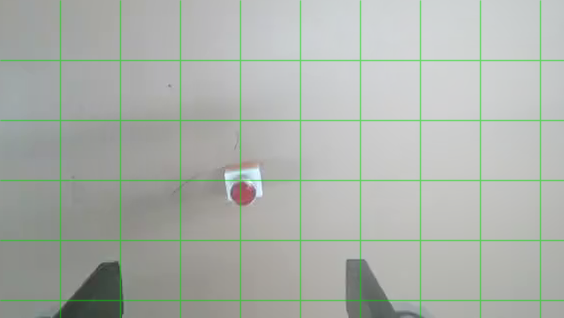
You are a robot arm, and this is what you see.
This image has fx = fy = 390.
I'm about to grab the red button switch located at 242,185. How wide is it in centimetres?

2.4 cm, roughly.

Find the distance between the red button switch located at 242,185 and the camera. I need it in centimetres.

It's roughly 37.4 cm from the lens.

